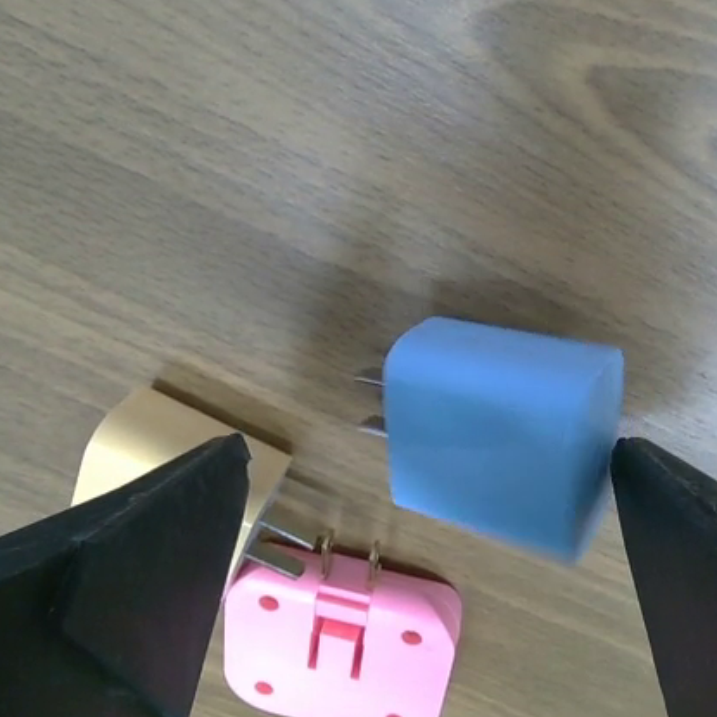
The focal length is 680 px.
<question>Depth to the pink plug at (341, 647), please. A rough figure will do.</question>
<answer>about 19 cm</answer>
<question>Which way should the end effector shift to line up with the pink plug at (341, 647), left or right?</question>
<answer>left</answer>
